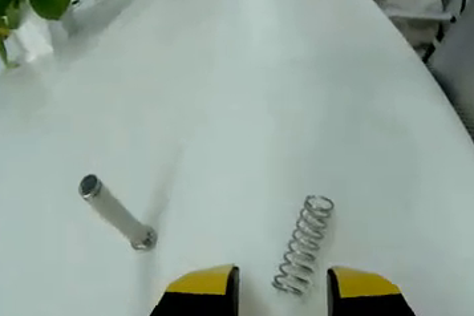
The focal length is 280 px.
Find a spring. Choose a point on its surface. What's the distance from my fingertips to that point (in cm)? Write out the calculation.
Where the fingertips would meet: at (282, 281), depth ≈ 11.6 cm
Spring: at (303, 243), depth ≈ 13.5 cm
Forward = object depth - fingertip depth = 13.5 - 11.6 = 1.9 cm
Right of the fingertips ≈ 1.1 cm
Down from the fingertips ≈ -1.1 cm
Distance = sqrt(forward^2 + right^2 + down^2) = sqrt(1.9^2 + 1.1^2 + (-1.1)^2) = 2.5 cm
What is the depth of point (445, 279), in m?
0.116
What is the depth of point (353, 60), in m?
0.247
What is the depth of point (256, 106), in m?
0.212
